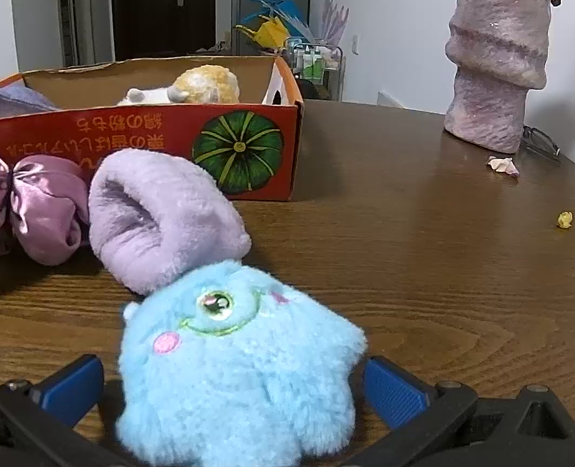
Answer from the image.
1. Find the distance between the yellow-white plush and the camera. A rough figure will do.
About 0.29 meters
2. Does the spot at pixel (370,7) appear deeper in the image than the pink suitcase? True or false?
Not in the image
3. Where in the image can you see the box?
(104,128)
4. Of the two, the spot at pixel (28,182) and the blue plush toy at pixel (240,361), which is closest to the camera?
The blue plush toy at pixel (240,361)
5. At which pixel can you see a purple satin scrunchie, and how far away, in m?
(7,204), 0.18 meters
6. What's the range from the camera to the spot at pixel (293,292)? A rough figure will do.
About 0.15 meters
